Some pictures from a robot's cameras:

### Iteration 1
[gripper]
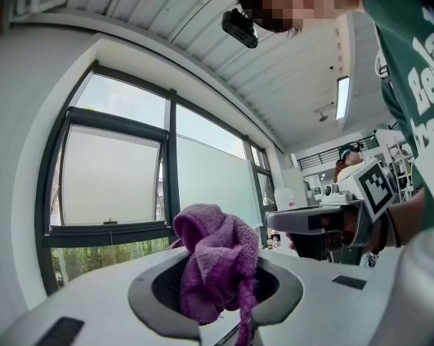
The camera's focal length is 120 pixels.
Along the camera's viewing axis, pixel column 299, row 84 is 156 centimetres out.
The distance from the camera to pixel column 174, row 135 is 104 centimetres.
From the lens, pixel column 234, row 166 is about 183 centimetres away.

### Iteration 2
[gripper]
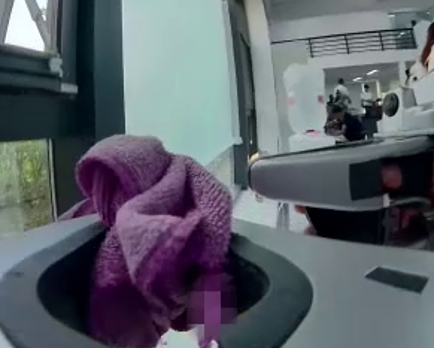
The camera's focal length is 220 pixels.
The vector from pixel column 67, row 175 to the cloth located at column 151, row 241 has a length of 33 centimetres.
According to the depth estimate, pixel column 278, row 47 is 246 centimetres from the camera.
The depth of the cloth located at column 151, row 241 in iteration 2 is 8 centimetres.

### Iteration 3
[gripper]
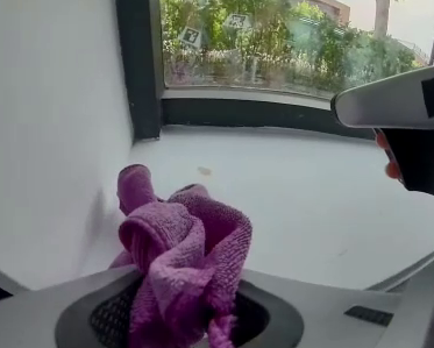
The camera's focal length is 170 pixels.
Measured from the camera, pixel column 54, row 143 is 8 centimetres away.
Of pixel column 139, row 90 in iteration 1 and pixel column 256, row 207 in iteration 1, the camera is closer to pixel column 139, row 90 in iteration 1.
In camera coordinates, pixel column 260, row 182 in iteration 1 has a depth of 236 centimetres.
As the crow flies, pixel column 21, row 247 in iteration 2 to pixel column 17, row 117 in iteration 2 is 23 centimetres.
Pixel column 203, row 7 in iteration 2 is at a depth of 107 centimetres.
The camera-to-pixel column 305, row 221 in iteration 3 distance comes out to 20 centimetres.
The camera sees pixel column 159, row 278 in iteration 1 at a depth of 5 centimetres.
